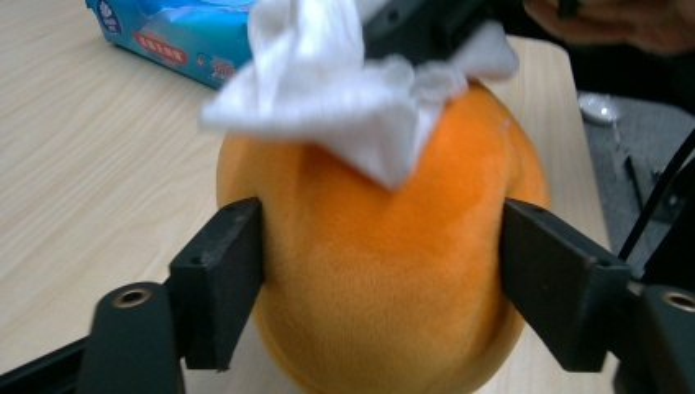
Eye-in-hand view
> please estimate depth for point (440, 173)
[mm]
The camera is 78 millimeters from point (440, 173).
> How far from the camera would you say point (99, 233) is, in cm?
The camera is 18.9 centimeters from point (99, 233).
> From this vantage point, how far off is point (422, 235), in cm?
8.6 centimeters or so.
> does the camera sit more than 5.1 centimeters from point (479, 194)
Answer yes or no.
Yes
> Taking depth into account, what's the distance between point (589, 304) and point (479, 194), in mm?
Roughly 30 millimeters.
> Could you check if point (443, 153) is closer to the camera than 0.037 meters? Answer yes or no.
No
